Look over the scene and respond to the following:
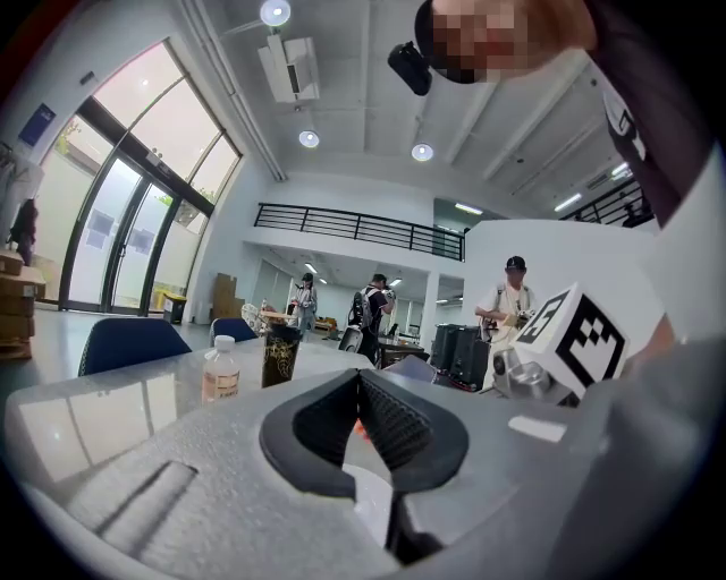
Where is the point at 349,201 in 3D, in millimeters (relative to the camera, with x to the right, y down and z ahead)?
(-330, -2597, 4753)

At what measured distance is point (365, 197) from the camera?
477.0 centimetres

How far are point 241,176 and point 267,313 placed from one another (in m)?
3.941

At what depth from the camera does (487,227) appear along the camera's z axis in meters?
3.514

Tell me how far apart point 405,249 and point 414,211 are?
1.390 metres

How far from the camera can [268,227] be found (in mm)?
4485

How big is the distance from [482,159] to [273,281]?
9104mm

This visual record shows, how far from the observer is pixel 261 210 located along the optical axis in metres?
4.612

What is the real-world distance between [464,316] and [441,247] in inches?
83.98

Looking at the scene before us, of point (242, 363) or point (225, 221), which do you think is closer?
point (242, 363)

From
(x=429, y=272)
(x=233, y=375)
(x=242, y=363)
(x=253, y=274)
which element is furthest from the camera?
(x=253, y=274)

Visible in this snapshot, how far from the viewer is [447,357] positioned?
3174 mm

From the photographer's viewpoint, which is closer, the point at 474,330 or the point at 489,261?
the point at 474,330

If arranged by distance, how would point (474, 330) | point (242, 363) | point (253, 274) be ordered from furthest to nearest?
1. point (253, 274)
2. point (474, 330)
3. point (242, 363)

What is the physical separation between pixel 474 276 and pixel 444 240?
1541 mm

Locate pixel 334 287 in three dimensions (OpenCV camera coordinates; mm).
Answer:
(-1441, -60, 9049)

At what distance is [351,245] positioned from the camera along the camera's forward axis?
4424 mm

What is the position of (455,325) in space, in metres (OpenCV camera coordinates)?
(2.009, 0.800, 3.338)

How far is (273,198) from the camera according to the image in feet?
15.591

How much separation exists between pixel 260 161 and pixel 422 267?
5.688 meters

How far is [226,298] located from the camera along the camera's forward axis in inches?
149.43

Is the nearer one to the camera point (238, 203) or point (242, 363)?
point (242, 363)

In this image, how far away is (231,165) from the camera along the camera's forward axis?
10.837ft
